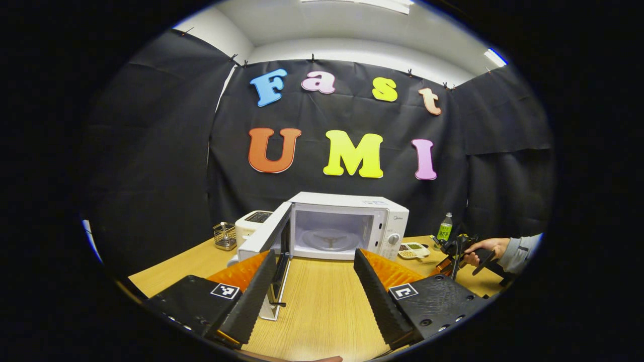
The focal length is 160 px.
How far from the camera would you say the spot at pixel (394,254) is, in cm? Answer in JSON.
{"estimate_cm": 47.8}
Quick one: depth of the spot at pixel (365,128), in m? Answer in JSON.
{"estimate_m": 0.893}
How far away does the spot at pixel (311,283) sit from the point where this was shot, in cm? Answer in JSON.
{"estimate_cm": 38.6}
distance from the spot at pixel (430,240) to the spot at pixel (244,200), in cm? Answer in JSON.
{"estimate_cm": 110.3}
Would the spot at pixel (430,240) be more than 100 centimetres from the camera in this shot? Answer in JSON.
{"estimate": false}
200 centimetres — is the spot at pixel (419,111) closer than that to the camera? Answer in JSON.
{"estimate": true}
